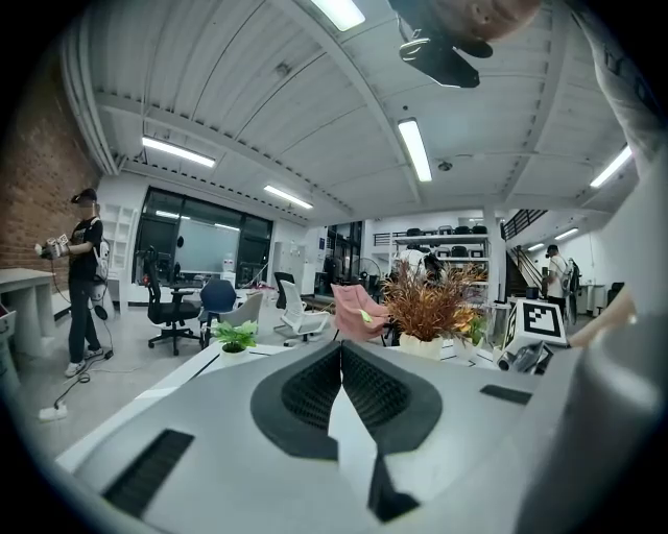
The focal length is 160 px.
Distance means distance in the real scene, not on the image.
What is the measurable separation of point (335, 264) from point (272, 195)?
301.1 cm

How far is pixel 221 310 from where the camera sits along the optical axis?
1.647m

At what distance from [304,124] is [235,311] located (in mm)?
2283

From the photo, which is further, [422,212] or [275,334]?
[422,212]

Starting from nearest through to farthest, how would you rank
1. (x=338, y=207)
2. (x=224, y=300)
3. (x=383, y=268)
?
(x=224, y=300) → (x=338, y=207) → (x=383, y=268)

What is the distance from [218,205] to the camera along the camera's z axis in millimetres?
3348

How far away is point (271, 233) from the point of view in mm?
4438

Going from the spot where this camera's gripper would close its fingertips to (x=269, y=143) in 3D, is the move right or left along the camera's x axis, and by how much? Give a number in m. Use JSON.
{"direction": "left", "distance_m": 1.048}

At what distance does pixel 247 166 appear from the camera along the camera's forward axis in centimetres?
242.0

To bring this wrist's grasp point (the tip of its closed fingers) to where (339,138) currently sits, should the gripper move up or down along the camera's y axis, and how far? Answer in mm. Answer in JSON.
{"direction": "up", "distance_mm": 1825}

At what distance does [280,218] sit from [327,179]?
2.153m

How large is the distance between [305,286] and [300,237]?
62.68 inches

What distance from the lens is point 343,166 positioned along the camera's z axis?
248.5 cm

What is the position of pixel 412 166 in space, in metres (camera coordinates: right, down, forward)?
(1.162, -1.551, 2.103)

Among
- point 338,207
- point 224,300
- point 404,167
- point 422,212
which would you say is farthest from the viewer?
point 338,207

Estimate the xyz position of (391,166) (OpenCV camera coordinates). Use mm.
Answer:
(896, -1665, 2328)

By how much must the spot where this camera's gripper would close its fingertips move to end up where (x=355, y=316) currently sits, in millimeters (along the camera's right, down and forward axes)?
(200, 593, 1789)

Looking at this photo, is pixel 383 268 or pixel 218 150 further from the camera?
pixel 383 268

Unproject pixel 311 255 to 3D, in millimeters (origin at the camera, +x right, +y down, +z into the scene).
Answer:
(-917, -335, 5265)

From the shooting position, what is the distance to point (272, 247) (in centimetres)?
439.2

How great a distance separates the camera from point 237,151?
5.944ft

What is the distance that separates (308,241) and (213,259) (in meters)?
2.880

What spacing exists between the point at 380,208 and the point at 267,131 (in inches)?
118.92

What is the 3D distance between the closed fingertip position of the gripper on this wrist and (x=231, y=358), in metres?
0.290

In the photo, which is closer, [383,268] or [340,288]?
[340,288]

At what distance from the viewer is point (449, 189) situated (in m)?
2.639

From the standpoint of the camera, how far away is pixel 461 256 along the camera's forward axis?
8.366ft
